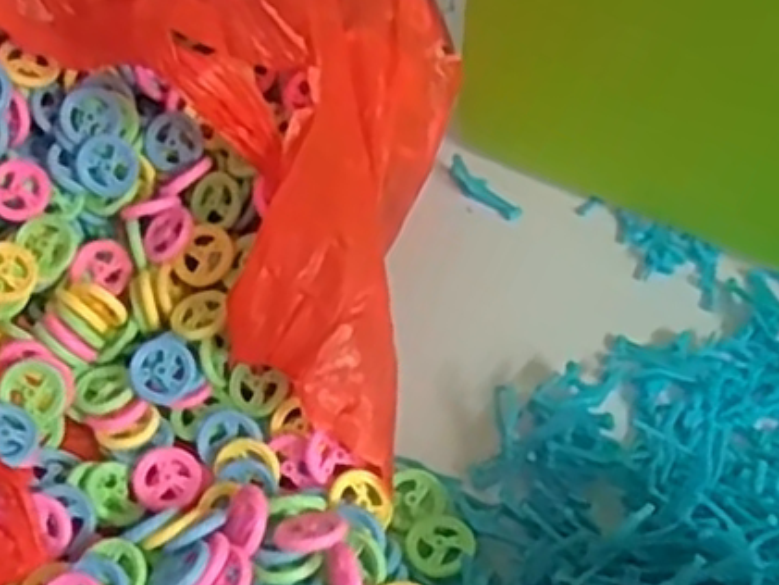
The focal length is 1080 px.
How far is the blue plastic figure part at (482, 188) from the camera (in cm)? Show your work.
Endpoints: (449, 163), (514, 220)
True size ≈ 4.8 cm
Size in the image = √((514 - 449)² + (220 - 163)²) = 86 px
Depth = focal length × true size / size in the image = 1080 × 4.8 / 86 = 60.3 cm
